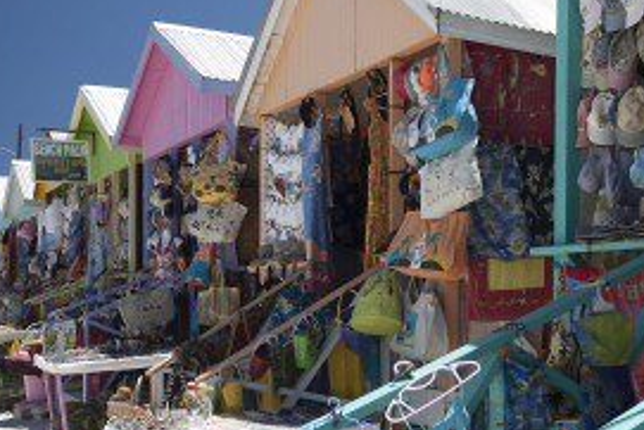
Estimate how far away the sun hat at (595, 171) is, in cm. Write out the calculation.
Edge pixels: (595, 147), (595, 194)
Physical size ≈ 33.2 cm
Size in pixels = 194 − 147 = 47 px
Focal length ≈ 920 px
Depth = focal length × physical size ÷ size in pixels = 920 × 33.2 ÷ 47 = 649.9 cm
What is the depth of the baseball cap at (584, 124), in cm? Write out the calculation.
Edge pixels: (585, 91), (582, 149)
Physical size ≈ 41.7 cm
Size in pixels = √((585 − 582)² + (149 − 91)²) = 58 px
Depth = focal length × physical size ÷ size in pixels = 920 × 41.7 ÷ 58 = 661.4 cm
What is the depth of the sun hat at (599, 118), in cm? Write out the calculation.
Edge pixels: (601, 91), (600, 146)
Physical size ≈ 38.4 cm
Size in pixels = √((601 − 600)² + (146 − 91)²) = 55 px
Depth = focal length × physical size ÷ size in pixels = 920 × 38.4 ÷ 55 = 642.3 cm
